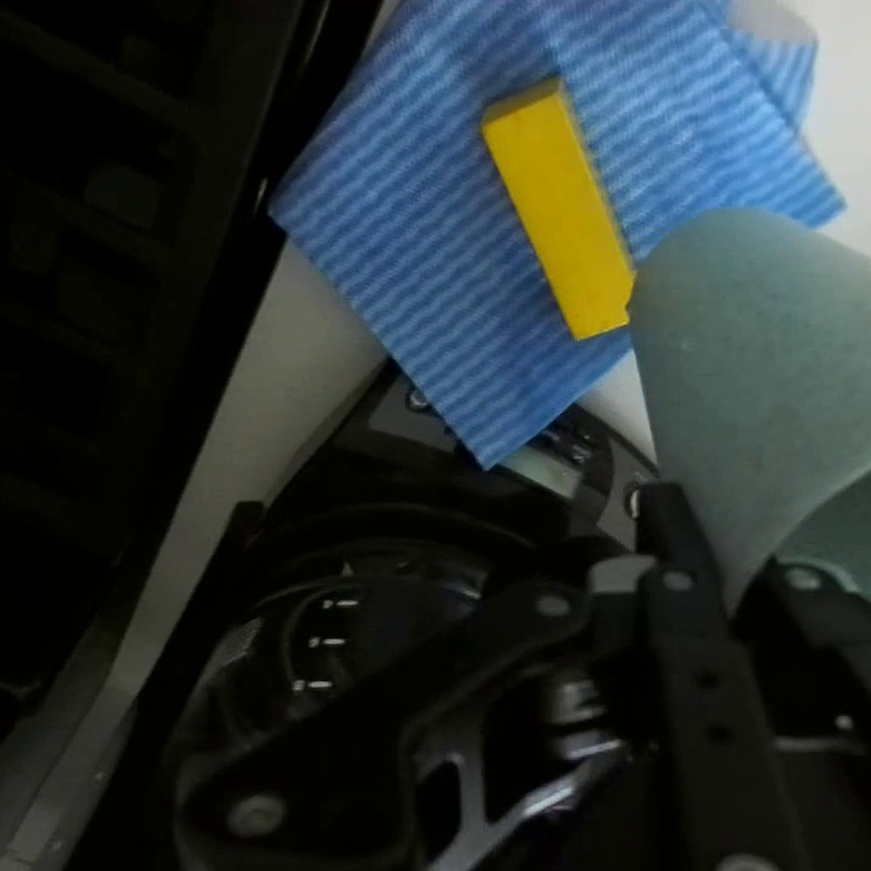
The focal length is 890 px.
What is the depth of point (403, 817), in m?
0.086
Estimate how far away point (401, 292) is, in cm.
33.4
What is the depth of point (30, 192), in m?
0.306
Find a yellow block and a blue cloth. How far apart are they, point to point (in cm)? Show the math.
Yellow block: at (526, 125), depth ≈ 27.7 cm
Blue cloth: at (392, 207), depth ≈ 31.9 cm
Difference across the image ≈ 5.1 cm
Depth difference = 31.9 − 27.7 = 4.2 cm
Straight-line distance = √(difference across the image² + depth difference²) = √(5.1² + 4.2²) = 6.6 cm
